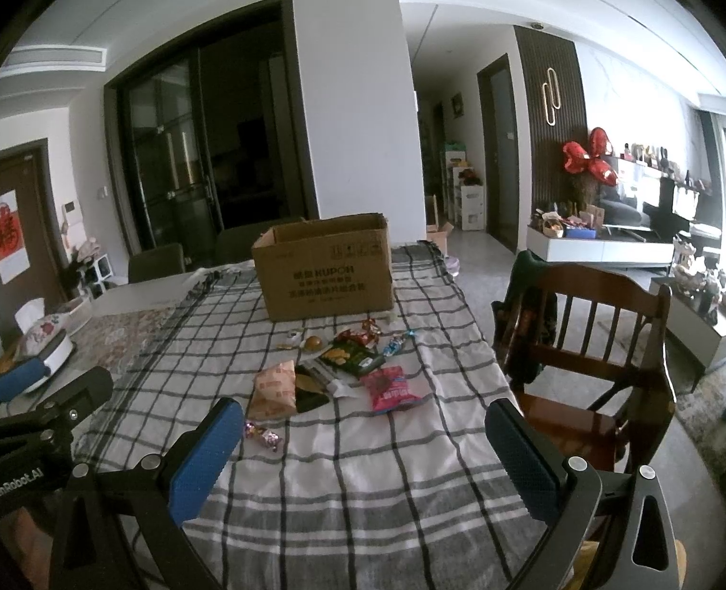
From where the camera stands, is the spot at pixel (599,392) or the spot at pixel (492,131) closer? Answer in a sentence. Of the spot at pixel (599,392) and the spot at pixel (492,131), the one in front from the camera's view is the spot at pixel (599,392).
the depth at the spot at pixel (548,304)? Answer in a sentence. The spot at pixel (548,304) has a depth from the camera of 20.7 inches.
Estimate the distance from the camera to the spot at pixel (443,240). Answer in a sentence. The depth of the spot at pixel (443,240) is 83.8 inches.
